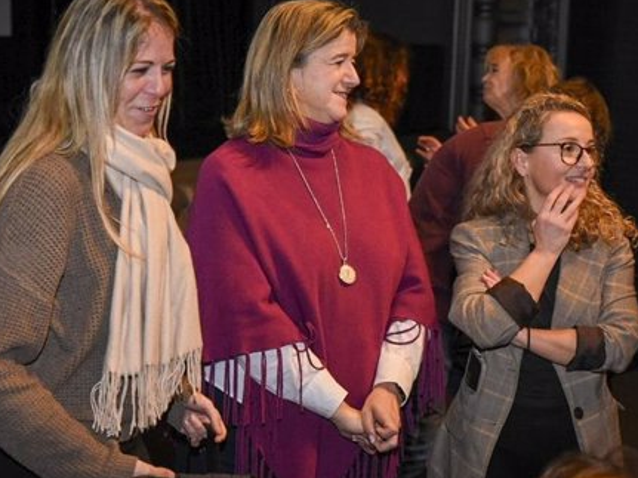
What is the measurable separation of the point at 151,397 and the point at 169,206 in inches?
12.1

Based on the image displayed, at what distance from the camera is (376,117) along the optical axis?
13.2 ft

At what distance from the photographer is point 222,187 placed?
2287 mm

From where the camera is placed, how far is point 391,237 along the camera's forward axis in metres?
2.42

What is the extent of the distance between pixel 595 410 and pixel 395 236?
512 mm

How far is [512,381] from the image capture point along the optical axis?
2427mm

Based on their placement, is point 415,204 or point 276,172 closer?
point 276,172

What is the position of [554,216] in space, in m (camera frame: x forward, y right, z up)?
(2.39, 0.44, 0.04)

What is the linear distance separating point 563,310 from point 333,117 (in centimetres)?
59

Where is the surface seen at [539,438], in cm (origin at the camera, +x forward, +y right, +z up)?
(242, 42, -38)

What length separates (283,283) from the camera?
2.30m

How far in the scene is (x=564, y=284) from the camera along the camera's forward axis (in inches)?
97.3

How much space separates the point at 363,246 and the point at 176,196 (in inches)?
115

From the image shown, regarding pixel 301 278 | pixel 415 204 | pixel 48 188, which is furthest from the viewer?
pixel 415 204

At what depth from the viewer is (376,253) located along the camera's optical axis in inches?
93.3

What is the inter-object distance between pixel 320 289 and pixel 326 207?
6.1 inches

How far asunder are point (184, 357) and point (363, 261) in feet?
1.36

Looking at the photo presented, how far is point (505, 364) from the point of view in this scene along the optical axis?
7.96 ft

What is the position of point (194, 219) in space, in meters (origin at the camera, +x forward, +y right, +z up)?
(2.34, -0.23, 0.04)

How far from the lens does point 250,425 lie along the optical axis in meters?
2.33

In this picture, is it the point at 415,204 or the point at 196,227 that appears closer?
the point at 196,227

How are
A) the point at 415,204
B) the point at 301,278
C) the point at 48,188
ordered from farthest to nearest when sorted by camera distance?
the point at 415,204, the point at 301,278, the point at 48,188

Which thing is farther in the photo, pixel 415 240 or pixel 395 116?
pixel 395 116
